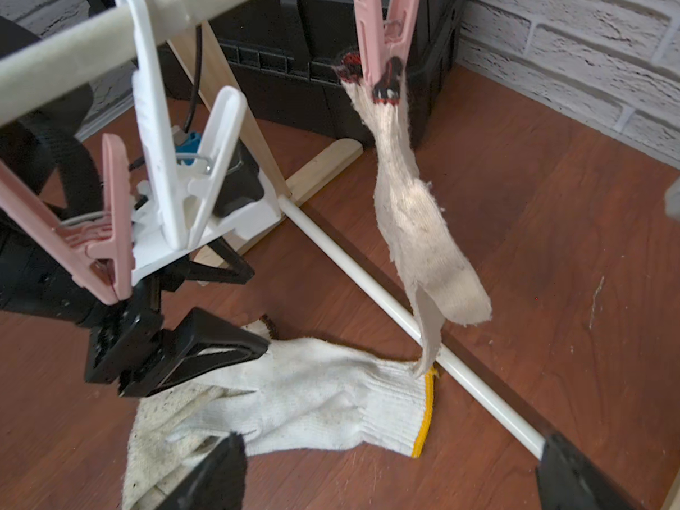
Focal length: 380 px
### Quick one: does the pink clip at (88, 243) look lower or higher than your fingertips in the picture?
higher

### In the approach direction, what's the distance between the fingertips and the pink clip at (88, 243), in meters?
~0.065 meters

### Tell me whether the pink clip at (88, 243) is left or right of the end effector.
left

